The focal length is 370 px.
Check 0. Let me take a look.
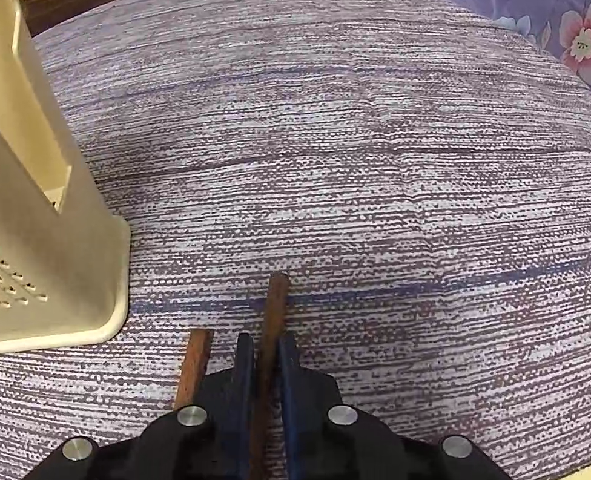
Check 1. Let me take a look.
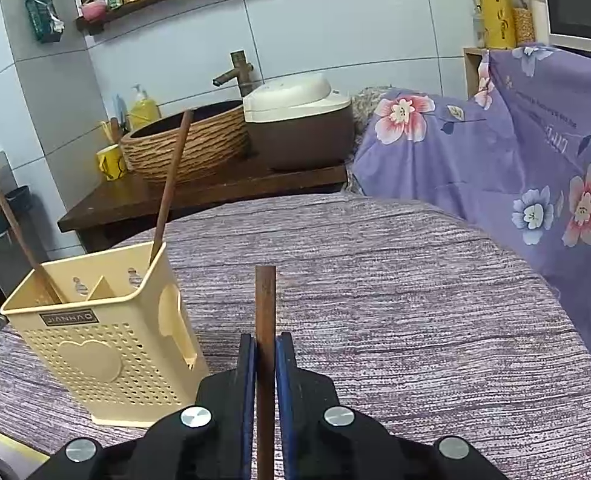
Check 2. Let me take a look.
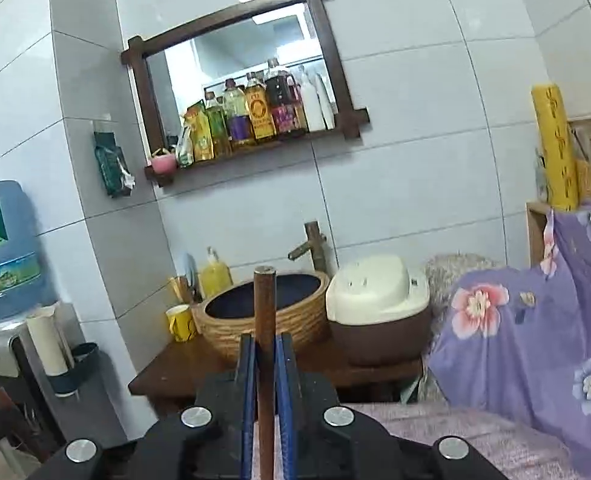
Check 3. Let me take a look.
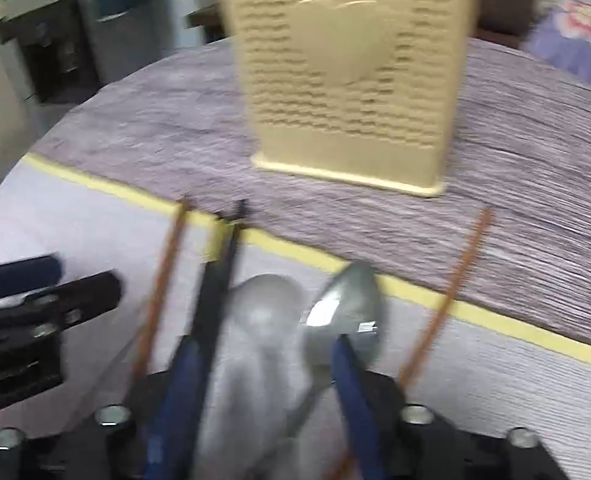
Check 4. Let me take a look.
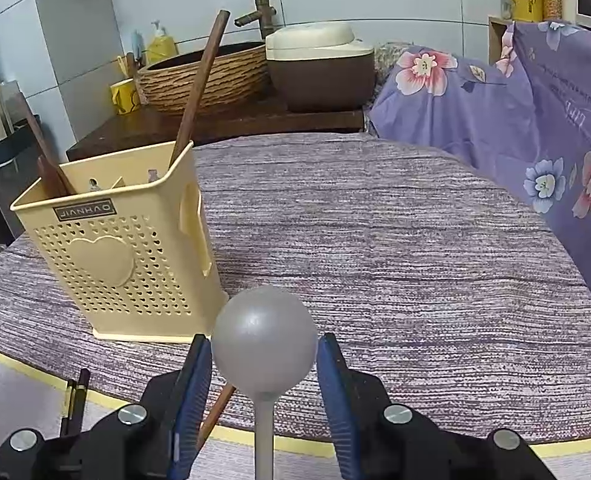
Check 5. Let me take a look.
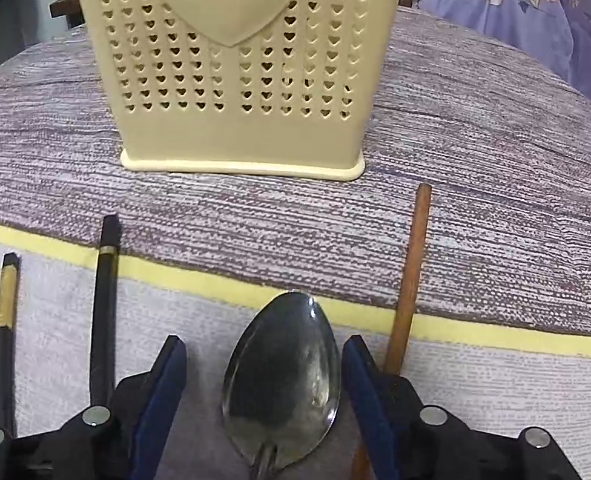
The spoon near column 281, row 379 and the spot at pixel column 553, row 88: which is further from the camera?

spot at pixel column 553, row 88

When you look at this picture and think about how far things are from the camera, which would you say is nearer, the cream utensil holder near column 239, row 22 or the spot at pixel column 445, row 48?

cream utensil holder near column 239, row 22

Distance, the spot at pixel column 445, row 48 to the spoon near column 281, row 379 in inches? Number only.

16.0

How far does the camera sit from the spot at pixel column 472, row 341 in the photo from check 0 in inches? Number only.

5.0

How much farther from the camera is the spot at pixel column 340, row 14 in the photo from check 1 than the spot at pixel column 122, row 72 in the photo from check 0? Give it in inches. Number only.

30.7

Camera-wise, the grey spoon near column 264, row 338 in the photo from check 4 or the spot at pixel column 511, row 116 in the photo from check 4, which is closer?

grey spoon near column 264, row 338 in the photo from check 4

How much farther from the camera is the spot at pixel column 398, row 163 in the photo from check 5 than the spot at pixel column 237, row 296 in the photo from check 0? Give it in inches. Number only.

2.5

